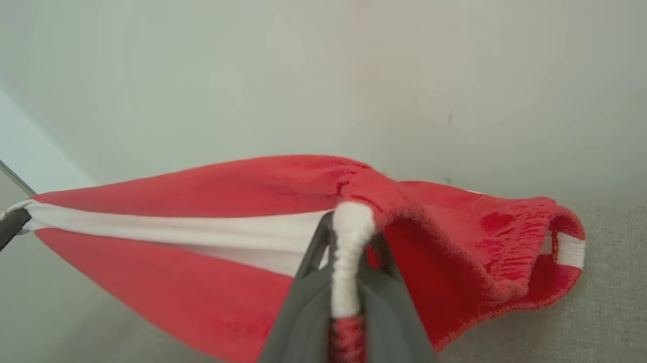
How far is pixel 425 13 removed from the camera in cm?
36.6

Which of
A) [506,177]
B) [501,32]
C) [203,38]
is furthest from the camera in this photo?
[203,38]

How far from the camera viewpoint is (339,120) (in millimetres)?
494

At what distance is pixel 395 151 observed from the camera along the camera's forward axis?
47.5 centimetres

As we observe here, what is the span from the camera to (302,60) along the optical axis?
0.472 meters

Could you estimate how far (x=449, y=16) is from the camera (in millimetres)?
356

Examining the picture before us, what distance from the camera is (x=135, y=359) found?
364 mm

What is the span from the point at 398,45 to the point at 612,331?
1.077ft

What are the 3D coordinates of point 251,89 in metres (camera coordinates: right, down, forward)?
(-0.096, -0.124, 0.519)

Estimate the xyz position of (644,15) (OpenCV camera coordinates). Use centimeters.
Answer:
(25.7, -13.5, 27.3)

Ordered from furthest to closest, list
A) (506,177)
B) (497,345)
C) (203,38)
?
1. (203,38)
2. (506,177)
3. (497,345)

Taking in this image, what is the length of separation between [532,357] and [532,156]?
0.267 m

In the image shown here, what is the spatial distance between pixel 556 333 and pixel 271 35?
0.439 metres

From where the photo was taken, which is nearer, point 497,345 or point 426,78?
point 497,345

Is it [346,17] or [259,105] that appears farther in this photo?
[259,105]

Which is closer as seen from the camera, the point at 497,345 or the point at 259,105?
the point at 497,345

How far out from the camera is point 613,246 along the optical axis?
0.210 metres

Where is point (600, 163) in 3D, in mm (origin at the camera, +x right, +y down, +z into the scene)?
(283, -20, 348)

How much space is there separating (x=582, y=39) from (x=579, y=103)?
2.31 inches

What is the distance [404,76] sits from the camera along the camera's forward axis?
0.414m

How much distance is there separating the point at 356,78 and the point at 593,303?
13.53 inches

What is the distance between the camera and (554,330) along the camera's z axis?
183 millimetres

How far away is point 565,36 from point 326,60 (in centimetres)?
25.6
